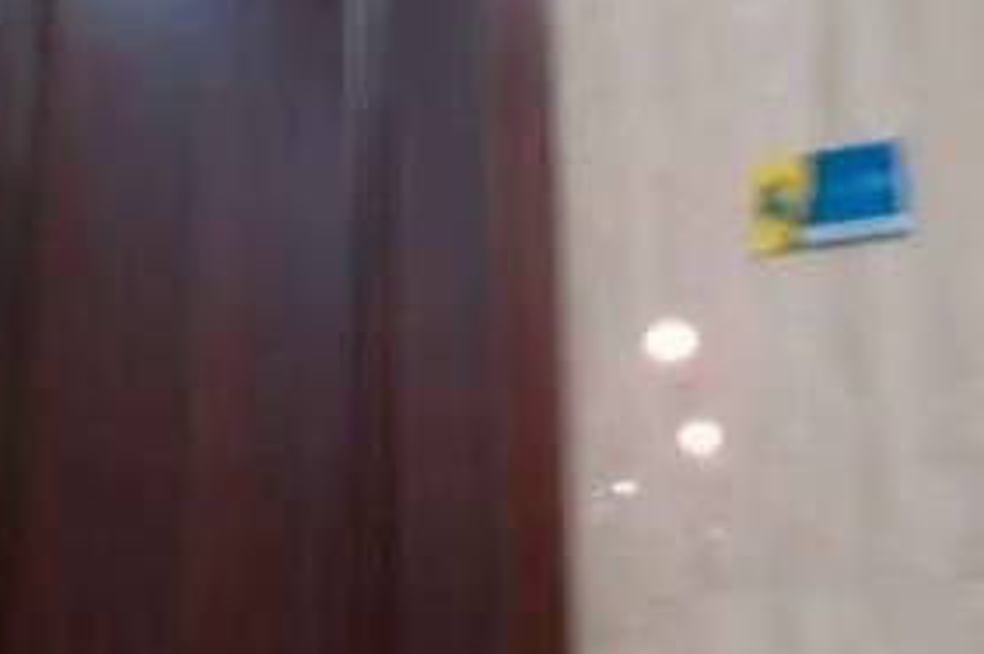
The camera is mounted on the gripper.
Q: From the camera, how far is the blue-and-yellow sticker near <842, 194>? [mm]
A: I'd say 925 mm.
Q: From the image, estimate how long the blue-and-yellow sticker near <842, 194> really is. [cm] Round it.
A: It's 12 cm long.
